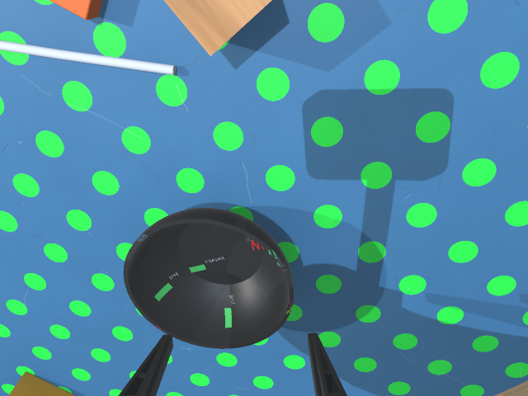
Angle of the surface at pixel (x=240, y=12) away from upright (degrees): 90
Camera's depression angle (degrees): 59
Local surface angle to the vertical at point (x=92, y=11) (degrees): 1
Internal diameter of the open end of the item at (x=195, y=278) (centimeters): 10
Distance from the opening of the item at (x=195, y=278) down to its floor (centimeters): 4
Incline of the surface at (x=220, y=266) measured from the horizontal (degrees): 0
